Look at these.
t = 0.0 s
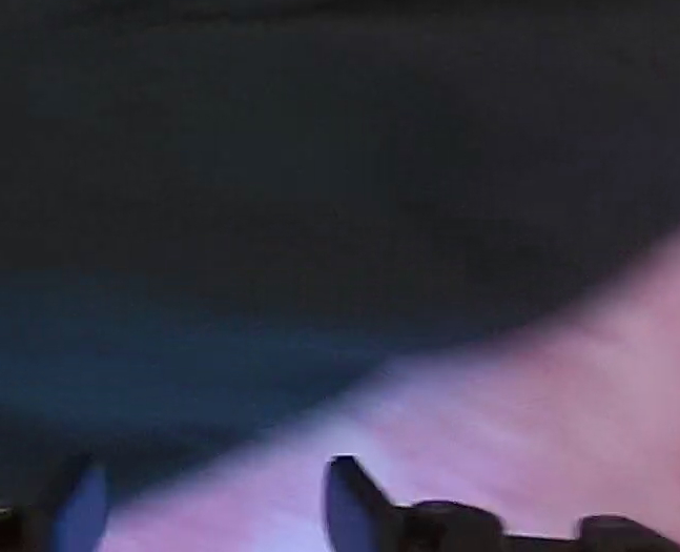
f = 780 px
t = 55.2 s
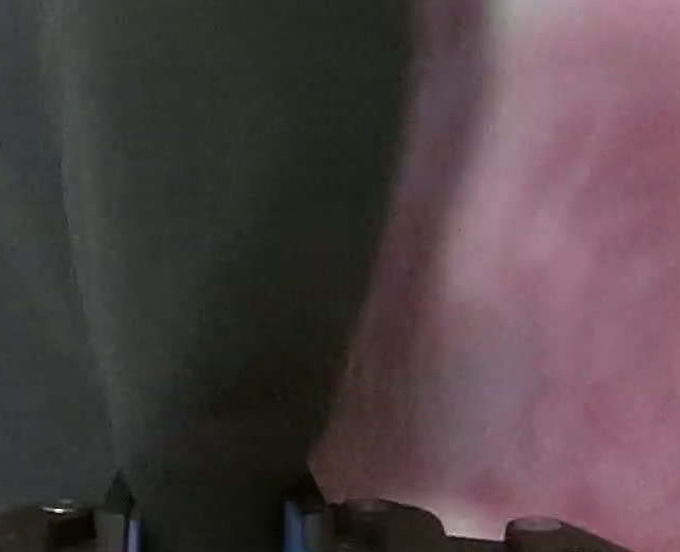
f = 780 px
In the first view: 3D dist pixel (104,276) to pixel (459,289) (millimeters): 116
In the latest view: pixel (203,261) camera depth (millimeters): 114
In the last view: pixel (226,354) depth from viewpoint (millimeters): 116
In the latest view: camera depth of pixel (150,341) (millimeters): 116
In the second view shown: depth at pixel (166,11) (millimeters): 110
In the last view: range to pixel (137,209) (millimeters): 115
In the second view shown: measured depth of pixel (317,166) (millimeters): 116
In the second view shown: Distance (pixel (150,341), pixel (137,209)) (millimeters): 20
